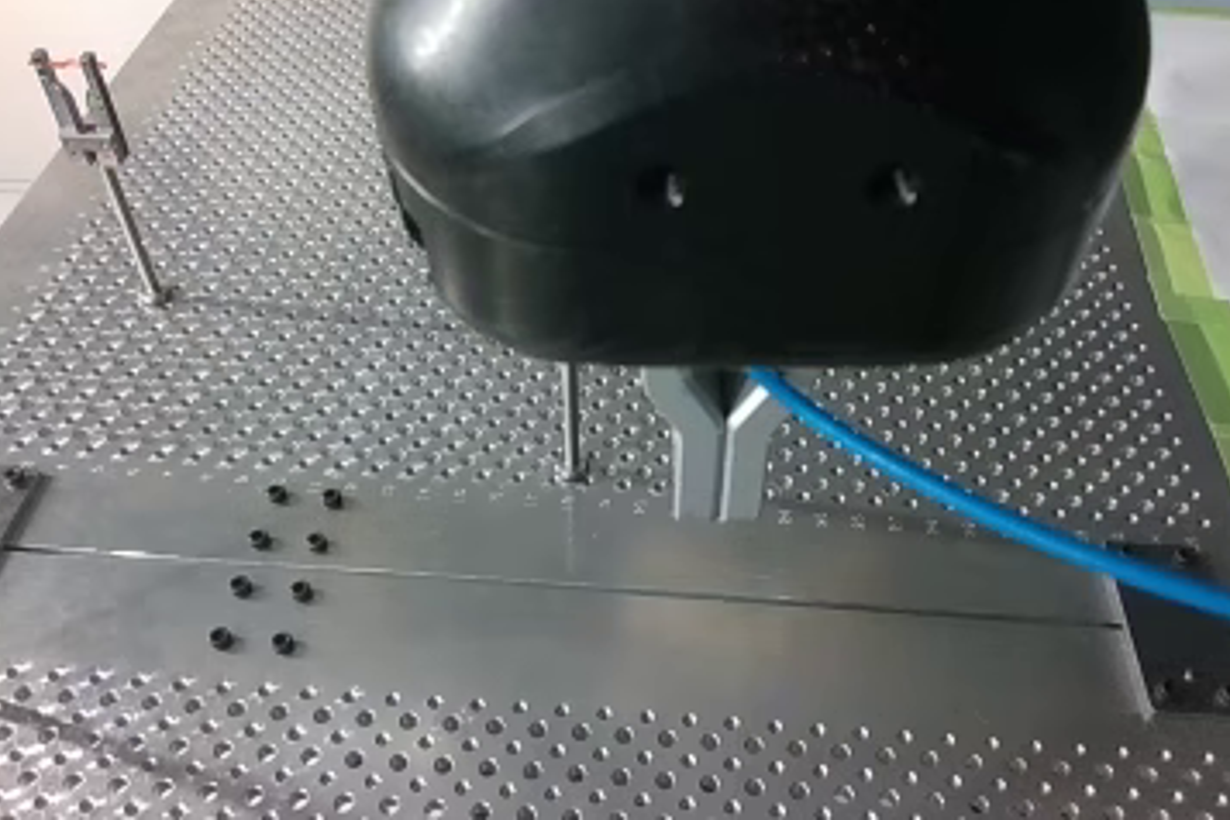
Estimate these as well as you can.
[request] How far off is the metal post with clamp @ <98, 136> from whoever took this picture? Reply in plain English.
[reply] The depth of the metal post with clamp @ <98, 136> is 22.9 inches.
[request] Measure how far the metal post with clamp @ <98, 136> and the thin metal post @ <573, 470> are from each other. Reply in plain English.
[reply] The segment joining the metal post with clamp @ <98, 136> and the thin metal post @ <573, 470> has a length of 12.6 inches.
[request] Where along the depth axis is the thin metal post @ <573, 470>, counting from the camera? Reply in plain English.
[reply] From the viewpoint of this photo, the thin metal post @ <573, 470> is 23.1 inches away.
